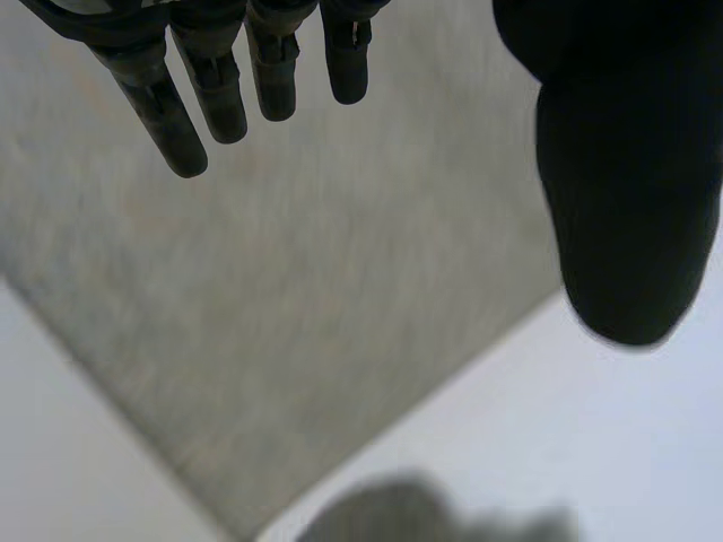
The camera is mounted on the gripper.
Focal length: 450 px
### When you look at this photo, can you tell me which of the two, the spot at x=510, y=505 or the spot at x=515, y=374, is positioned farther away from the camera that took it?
The spot at x=515, y=374.

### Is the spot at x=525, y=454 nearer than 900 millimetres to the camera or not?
Yes.

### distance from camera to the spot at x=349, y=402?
604 millimetres.

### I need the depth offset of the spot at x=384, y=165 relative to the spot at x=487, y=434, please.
119 millimetres.

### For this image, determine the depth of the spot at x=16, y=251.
513 millimetres.

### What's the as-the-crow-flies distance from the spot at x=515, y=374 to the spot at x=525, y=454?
144 millimetres.

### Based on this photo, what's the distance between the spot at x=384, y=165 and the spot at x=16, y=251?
458 millimetres.

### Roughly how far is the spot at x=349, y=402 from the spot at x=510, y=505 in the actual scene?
273 millimetres.

